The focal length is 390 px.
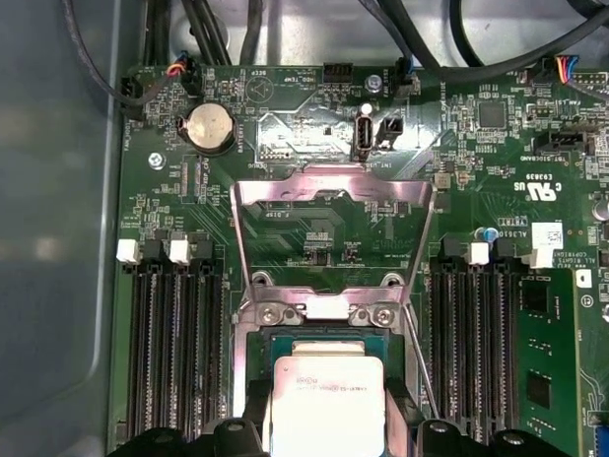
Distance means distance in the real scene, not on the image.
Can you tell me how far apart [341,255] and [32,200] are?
11.2cm

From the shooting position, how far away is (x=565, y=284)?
0.135 metres

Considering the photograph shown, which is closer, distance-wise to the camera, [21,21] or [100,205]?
[21,21]

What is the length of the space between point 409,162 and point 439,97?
32 millimetres

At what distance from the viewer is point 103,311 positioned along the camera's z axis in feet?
0.526

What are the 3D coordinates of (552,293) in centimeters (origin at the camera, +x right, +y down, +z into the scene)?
(9.0, 2.4, 13.9)

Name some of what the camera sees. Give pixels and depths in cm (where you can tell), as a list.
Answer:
- cpu cover (332, 184)
- green circuit board (318, 102): 17.3 cm

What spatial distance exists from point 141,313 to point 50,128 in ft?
0.256

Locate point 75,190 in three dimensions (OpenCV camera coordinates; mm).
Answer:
(-85, -14, 144)

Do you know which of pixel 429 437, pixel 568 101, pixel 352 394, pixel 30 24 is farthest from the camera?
pixel 568 101

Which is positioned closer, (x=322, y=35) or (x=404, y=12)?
(x=404, y=12)

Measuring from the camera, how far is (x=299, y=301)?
0.161 m

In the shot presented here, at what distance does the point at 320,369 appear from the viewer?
0.496 ft

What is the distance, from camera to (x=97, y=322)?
0.157 m

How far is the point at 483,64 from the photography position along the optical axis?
0.176 m

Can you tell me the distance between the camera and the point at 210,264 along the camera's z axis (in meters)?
0.161

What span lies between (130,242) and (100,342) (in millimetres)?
45

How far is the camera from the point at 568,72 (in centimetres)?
15.3
